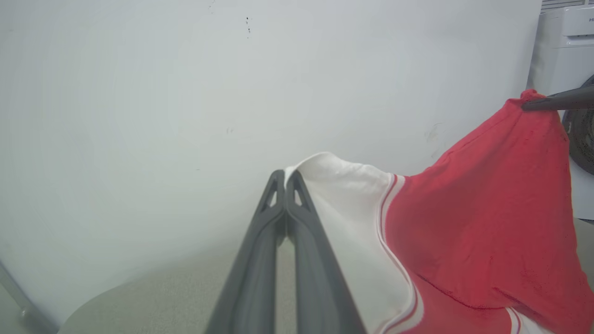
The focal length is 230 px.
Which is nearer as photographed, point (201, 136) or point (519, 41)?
point (201, 136)

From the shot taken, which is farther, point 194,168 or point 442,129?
point 442,129

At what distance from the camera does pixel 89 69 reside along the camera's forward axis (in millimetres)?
492

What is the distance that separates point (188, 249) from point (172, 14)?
63.2cm

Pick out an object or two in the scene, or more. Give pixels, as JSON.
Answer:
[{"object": "garment", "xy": [482, 222]}]

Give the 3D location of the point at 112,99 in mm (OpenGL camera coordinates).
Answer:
(-438, 135, -521)

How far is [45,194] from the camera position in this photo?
21.06 inches

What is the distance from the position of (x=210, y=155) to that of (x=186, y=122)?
0.105m

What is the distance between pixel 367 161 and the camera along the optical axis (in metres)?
0.763

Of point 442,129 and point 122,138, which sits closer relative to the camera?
point 122,138

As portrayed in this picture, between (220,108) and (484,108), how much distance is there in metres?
0.954

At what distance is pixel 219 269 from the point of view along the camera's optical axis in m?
0.459

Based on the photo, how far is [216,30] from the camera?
54.5cm

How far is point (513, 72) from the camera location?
0.839m

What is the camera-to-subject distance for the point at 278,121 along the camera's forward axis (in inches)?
25.48

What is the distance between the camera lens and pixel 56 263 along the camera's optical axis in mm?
593

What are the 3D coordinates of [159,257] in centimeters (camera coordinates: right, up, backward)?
(-41.2, -29.8, -66.2)

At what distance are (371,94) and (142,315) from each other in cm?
75.9
